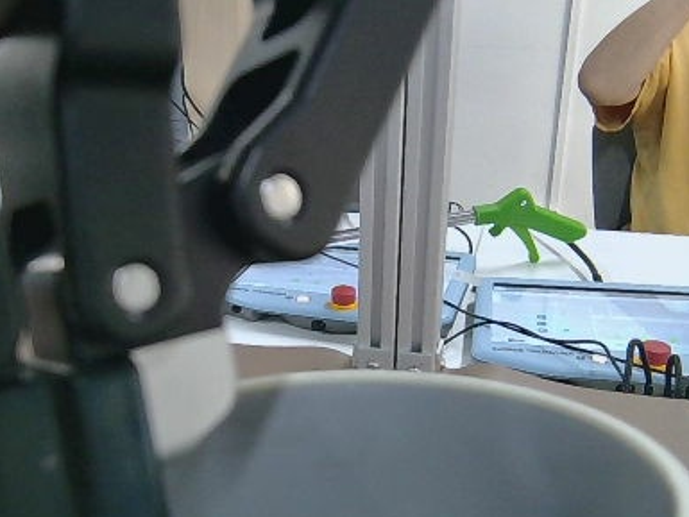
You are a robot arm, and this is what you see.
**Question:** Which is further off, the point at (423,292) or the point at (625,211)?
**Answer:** The point at (625,211)

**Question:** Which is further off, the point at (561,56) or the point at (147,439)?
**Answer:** The point at (561,56)

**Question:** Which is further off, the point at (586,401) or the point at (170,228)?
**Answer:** The point at (586,401)

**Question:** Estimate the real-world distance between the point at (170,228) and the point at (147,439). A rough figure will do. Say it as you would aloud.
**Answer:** Three centimetres

